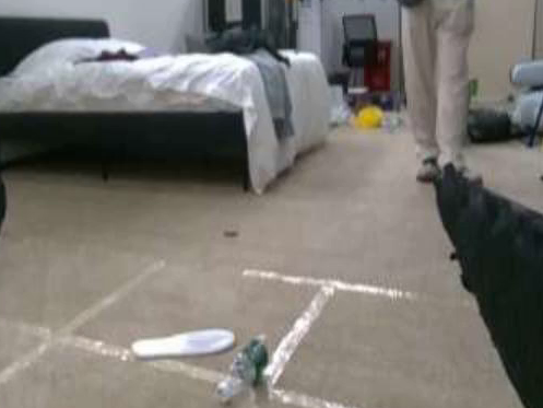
<question>does point (341, 245) exceed 5 feet in distance from the camera
Write 1 for yes and 0 for no.</question>
<answer>1</answer>
<question>Depth reading at point (164, 237)? I need it in feet.</question>
<answer>7.3 feet</answer>
<question>Say the depth of point (86, 20). I need it in feet.</question>
<answer>14.6 feet</answer>
<question>Let me know whether point (393, 179) is farther from the camera than 4 feet. Write 1 for yes and 0 for no.</question>
<answer>1</answer>
<question>From the camera's point of view, is point (89, 257) or point (103, 369) farther away?</question>
<answer>point (89, 257)</answer>
<question>Taking depth into account, what's the distance between point (86, 20) and point (341, 245)? I need it in feet.</question>
<answer>10.7 feet</answer>
<question>What's the distance to point (79, 265) from the camera position? I need it in feet.</question>
<answer>6.4 feet</answer>
